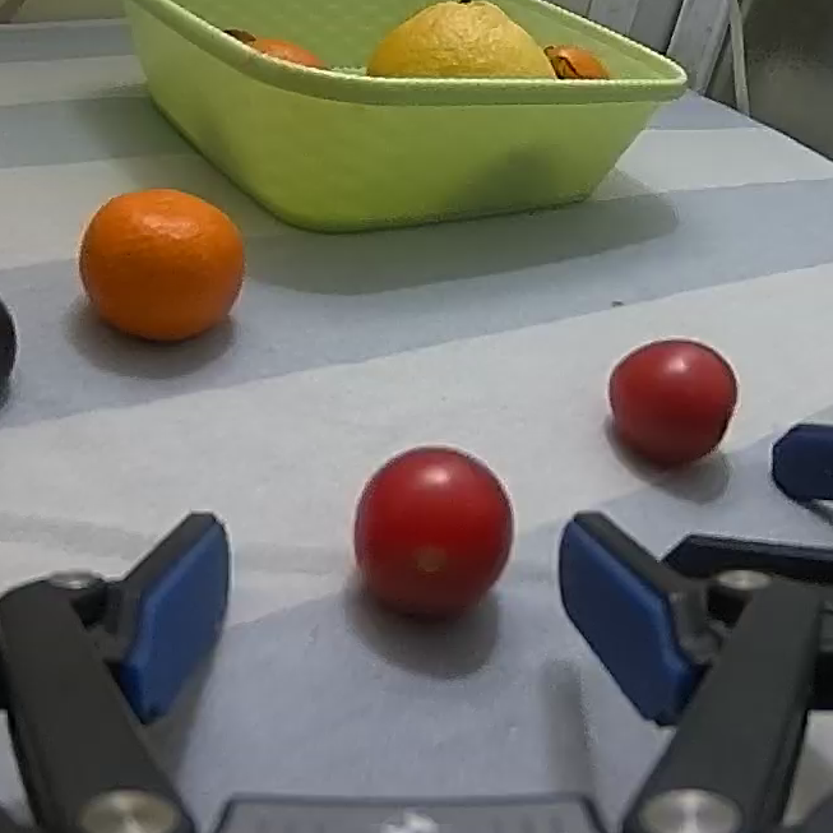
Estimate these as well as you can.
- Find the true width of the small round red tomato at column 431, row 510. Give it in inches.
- around 1.0 inches
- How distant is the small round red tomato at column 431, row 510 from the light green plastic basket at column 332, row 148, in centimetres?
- around 12.9 centimetres
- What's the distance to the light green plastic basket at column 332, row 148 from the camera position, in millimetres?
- around 254 millimetres
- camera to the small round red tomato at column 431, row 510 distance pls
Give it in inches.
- around 6.0 inches
